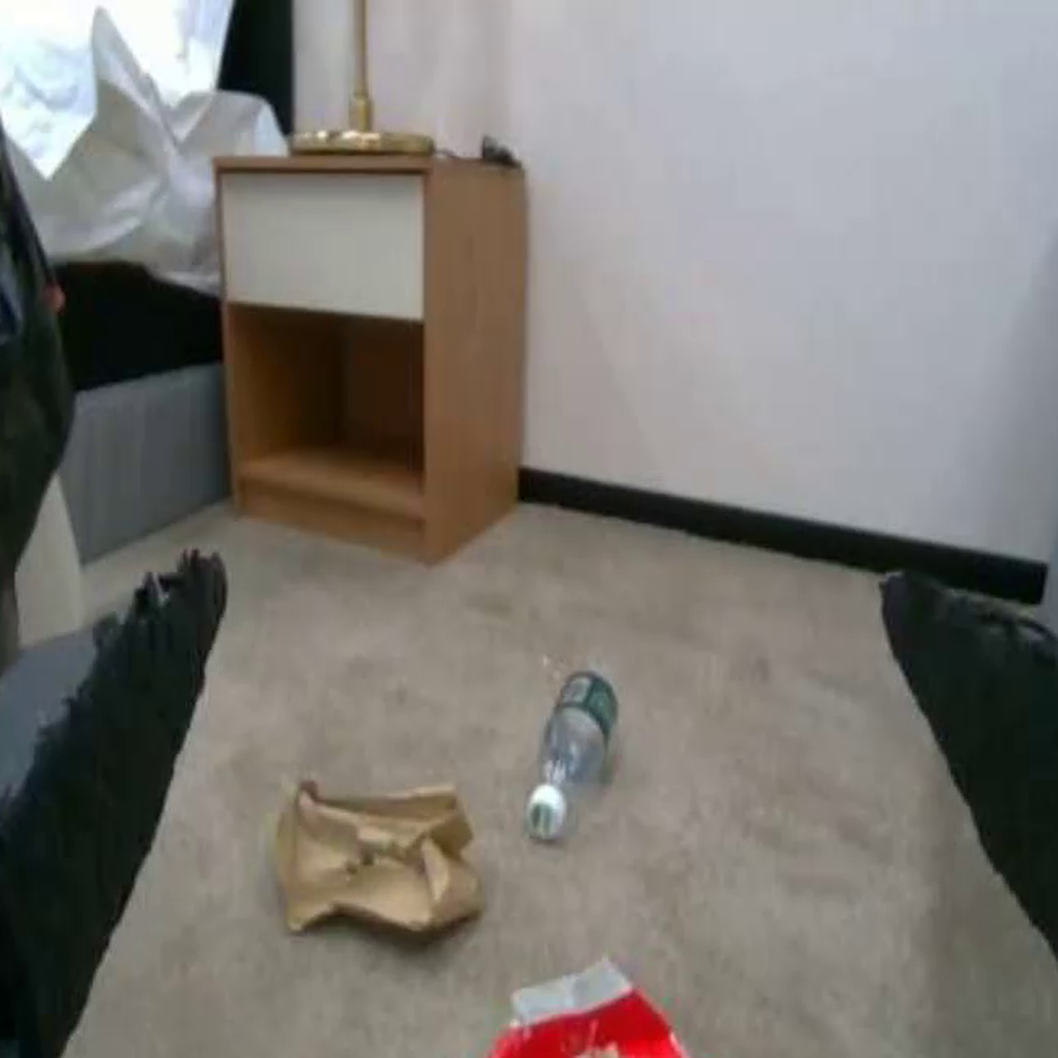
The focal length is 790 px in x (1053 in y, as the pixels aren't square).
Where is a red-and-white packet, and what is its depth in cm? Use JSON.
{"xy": [589, 1037], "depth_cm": 47.3}
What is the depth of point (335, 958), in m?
0.59
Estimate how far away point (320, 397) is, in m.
1.50
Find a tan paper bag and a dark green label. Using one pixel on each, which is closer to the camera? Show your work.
Tan paper bag: at (377, 858), depth ≈ 60.6 cm
Dark green label: at (589, 693), depth ≈ 76.5 cm
Depths: 60.6 < 76.5
Closer: tan paper bag
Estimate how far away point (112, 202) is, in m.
1.08
